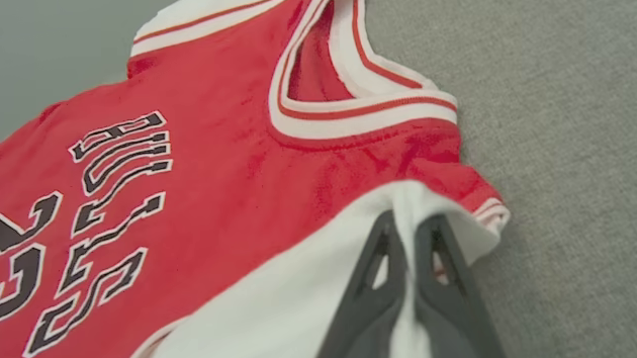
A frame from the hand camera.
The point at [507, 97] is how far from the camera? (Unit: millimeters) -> About 199 millimeters.
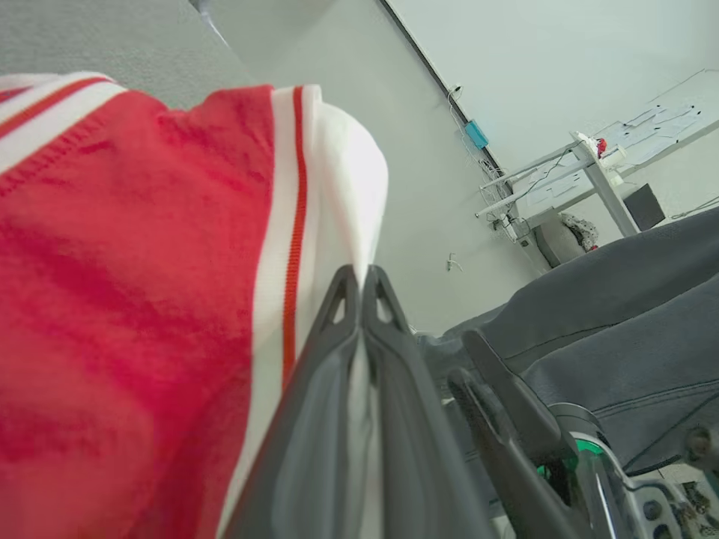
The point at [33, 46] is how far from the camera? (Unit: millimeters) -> About 189 millimeters.
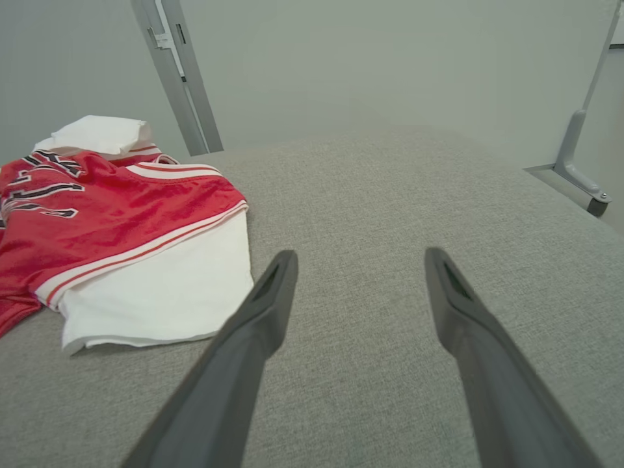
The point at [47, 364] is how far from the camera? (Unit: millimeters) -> About 206 millimeters.
